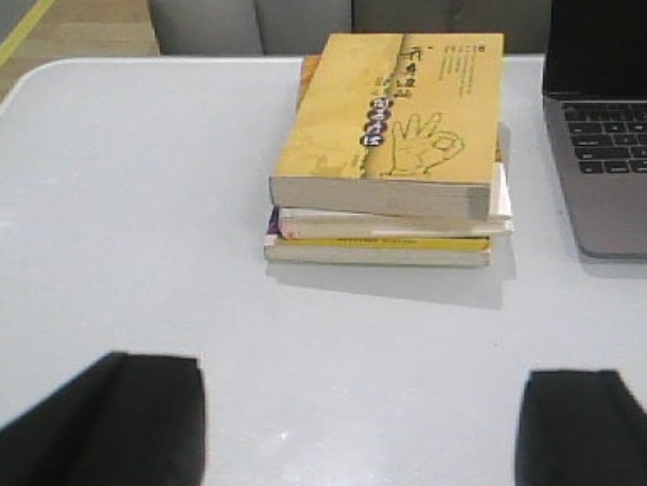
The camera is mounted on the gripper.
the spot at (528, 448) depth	0.102m.
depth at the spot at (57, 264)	0.578m.
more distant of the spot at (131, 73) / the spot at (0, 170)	The spot at (131, 73).
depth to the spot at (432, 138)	0.553m.
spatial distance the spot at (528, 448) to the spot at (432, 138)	0.464m.
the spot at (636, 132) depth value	0.648m.
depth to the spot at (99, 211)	0.624m.
